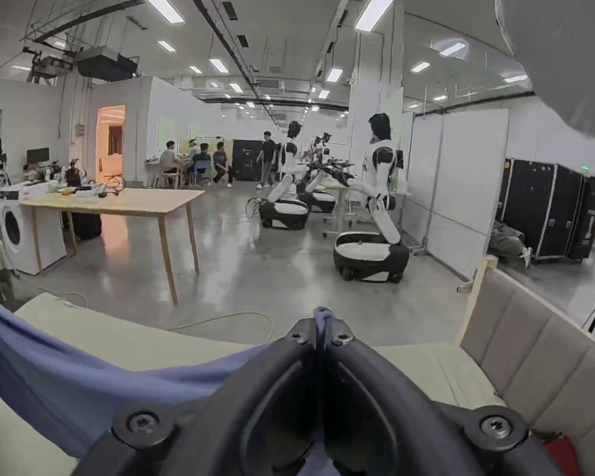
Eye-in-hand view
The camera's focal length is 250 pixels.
front-most of the spot at pixel 528,170, the spot at pixel 237,22: the spot at pixel 528,170
nearest to cam (the spot at pixel 148,111|the spot at pixel 459,249): the spot at pixel 459,249
farther object (the spot at pixel 317,202 | the spot at pixel 473,161): the spot at pixel 317,202
the spot at pixel 538,196 z distance from camera: 2.38 meters
